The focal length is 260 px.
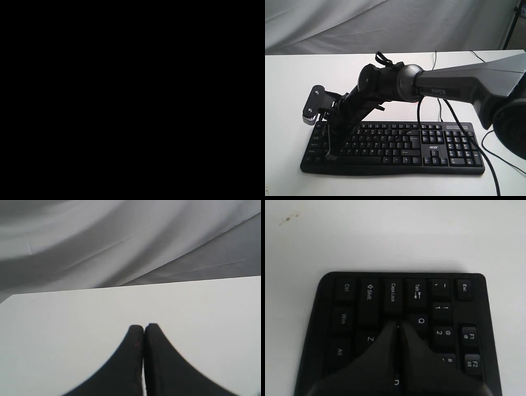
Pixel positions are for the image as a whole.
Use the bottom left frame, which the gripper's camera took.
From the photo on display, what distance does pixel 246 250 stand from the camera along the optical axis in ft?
3.67

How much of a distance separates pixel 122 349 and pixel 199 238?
3.629ft

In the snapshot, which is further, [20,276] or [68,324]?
[20,276]

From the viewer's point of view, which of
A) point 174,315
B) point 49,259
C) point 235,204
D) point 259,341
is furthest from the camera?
point 49,259

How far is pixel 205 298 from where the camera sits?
0.54m

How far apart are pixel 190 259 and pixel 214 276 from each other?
144 mm

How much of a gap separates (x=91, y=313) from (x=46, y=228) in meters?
0.70

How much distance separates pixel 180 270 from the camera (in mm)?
1205

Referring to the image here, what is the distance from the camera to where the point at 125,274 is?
123.3cm

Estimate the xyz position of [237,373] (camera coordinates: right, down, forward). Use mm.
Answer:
(143, 100, 347)

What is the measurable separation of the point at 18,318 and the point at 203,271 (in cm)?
85.5

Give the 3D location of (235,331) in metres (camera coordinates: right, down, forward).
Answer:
(0.175, 0.056, 0.425)

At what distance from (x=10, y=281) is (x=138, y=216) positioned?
67.0 cm

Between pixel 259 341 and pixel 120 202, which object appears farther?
pixel 120 202

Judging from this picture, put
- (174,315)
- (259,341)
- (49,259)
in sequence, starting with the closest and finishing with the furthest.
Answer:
(259,341)
(174,315)
(49,259)

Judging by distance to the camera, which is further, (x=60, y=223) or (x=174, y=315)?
(x=60, y=223)

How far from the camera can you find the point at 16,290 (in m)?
1.26

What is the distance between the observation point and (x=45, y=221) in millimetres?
1108

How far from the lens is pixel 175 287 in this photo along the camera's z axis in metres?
0.60

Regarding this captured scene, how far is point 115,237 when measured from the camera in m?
1.14

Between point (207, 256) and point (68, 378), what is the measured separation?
92.6 centimetres

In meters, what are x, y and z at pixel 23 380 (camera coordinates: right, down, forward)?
(-0.164, 0.126, 0.413)

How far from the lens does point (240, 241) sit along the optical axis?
3.616ft
